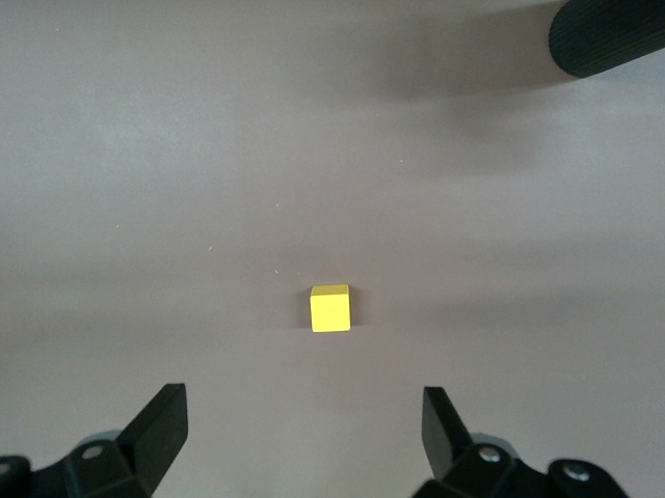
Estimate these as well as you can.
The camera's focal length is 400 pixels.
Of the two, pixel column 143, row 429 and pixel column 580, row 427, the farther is pixel column 580, row 427.
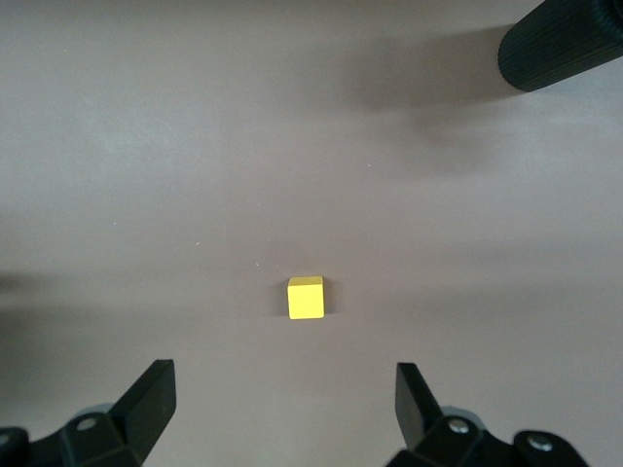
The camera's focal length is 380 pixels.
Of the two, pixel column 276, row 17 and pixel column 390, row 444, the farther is pixel column 390, row 444.
